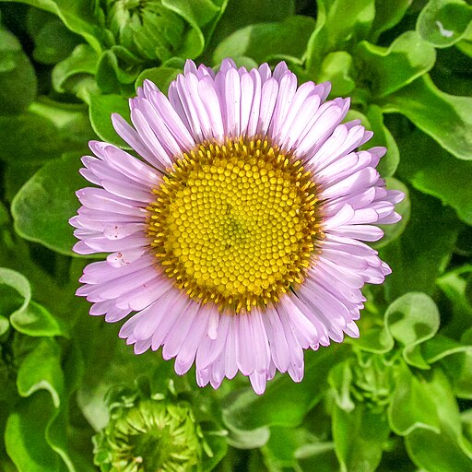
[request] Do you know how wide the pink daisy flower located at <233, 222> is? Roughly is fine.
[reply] 35 mm
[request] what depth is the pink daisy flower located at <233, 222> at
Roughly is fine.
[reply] 123 mm
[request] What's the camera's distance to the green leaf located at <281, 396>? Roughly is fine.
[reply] 137 mm
